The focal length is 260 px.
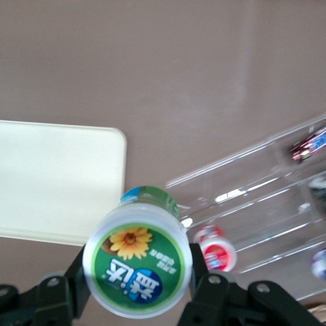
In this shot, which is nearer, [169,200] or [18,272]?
[169,200]

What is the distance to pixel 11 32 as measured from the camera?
22.71 inches

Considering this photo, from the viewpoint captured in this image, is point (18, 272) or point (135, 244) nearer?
point (135, 244)

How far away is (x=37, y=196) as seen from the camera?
1.942 ft

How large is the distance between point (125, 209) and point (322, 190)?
402 mm

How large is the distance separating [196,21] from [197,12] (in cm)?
1.8

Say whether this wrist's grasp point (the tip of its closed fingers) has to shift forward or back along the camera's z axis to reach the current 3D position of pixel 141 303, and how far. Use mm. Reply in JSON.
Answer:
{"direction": "back", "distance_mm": 25}

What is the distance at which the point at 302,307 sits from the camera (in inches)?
3.48

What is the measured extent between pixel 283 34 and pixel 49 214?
63.6 centimetres

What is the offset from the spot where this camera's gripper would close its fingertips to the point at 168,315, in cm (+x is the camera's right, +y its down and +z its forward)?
(2.3, 28.6, 42.3)

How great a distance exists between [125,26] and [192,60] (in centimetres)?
16.2

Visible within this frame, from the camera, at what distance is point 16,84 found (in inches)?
22.92

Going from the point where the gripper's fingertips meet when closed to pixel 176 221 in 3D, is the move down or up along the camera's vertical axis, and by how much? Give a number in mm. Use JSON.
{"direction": "up", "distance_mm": 22}

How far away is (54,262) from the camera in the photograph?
599 mm

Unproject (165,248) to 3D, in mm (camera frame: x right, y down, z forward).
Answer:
(1, 42, 127)

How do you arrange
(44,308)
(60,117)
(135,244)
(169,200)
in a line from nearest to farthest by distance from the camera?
(44,308) < (135,244) < (169,200) < (60,117)

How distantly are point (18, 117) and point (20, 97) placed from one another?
45mm

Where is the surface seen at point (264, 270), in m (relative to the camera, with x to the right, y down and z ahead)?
(0.217, 0.231, 0.559)

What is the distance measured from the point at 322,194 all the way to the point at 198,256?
38.9 cm

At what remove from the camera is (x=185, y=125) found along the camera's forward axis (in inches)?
22.03

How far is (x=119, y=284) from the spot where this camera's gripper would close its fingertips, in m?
0.028

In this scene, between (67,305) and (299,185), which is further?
(299,185)

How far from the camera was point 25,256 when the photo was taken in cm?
60.3

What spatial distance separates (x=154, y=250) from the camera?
128mm

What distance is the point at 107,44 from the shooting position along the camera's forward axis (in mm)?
562

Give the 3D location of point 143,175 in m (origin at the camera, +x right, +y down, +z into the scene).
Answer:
(-0.042, 0.028, 0.573)

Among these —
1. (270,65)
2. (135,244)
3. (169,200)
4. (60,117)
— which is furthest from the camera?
(60,117)
